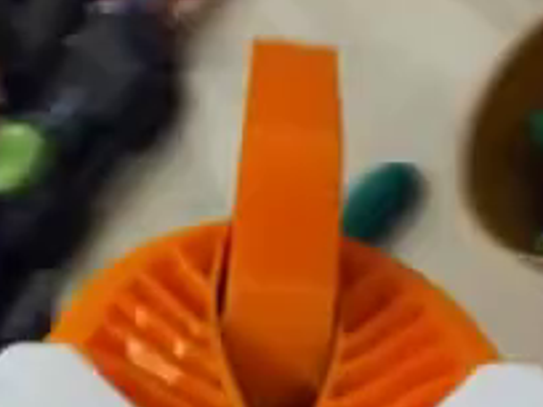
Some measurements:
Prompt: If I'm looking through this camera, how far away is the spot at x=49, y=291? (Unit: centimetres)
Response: 97.3 cm

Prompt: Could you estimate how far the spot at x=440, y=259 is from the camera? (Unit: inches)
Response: 23.7 in

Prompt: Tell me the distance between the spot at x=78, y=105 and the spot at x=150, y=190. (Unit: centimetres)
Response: 13.3 cm

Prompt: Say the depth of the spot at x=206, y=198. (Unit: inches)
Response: 33.0 in

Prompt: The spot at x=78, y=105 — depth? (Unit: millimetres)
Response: 983 mm

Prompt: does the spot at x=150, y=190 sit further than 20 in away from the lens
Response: Yes

